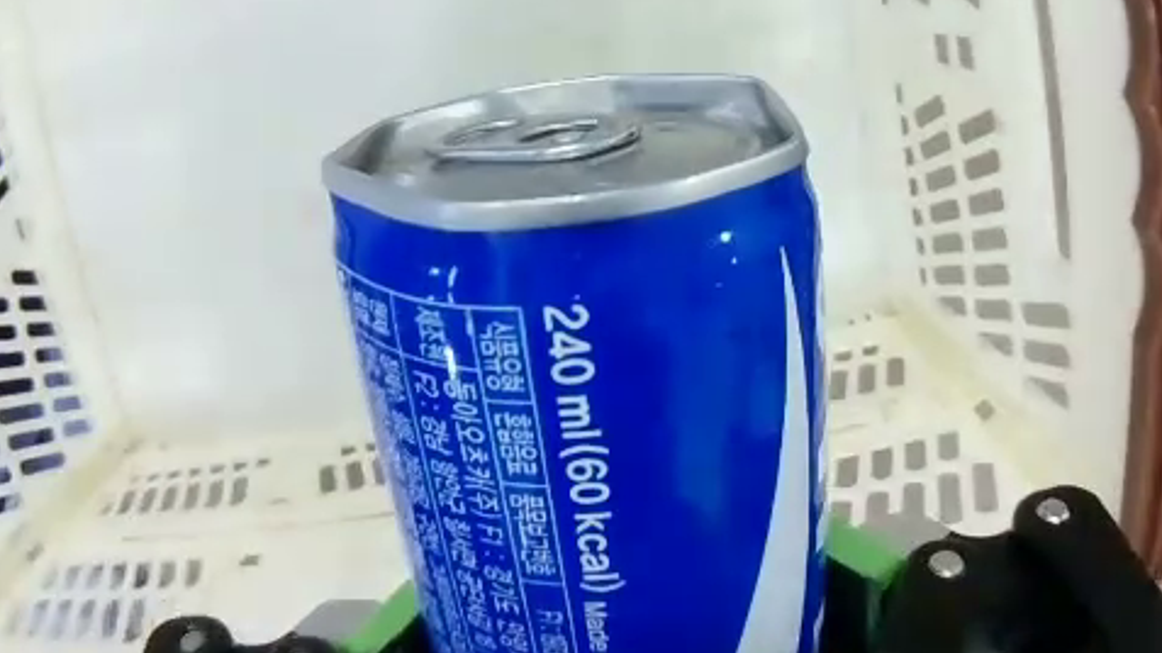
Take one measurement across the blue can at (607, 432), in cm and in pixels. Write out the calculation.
Actual size ≈ 4.8 cm
Edge pixels: (385, 463), (821, 403)
Apparent size = √((821 − 385)² + (463 − 403)²) = 440 px
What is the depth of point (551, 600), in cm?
8.8
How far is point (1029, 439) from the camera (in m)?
0.232
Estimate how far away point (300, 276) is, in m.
0.361
